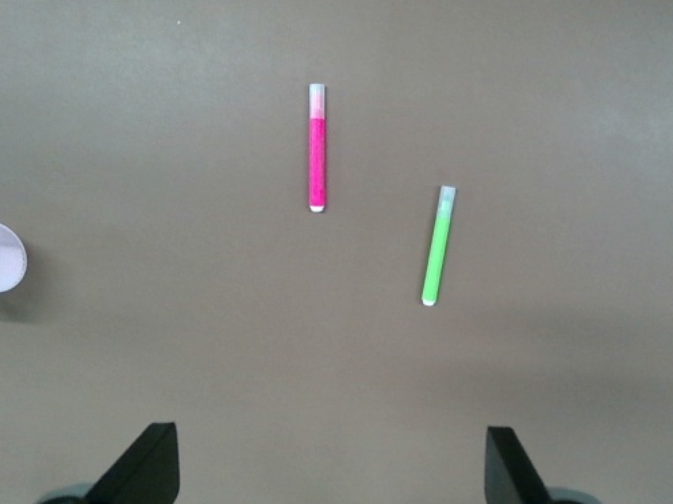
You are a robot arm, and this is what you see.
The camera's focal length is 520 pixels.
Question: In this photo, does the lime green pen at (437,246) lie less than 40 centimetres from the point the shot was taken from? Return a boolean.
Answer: False

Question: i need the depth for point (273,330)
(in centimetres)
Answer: 60.1 centimetres.

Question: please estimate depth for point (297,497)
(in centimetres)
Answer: 63.6 centimetres.

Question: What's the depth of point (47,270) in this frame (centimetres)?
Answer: 60.9 centimetres.

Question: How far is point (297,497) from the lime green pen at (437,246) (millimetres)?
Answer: 349 millimetres.

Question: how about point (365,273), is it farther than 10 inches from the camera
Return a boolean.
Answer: True

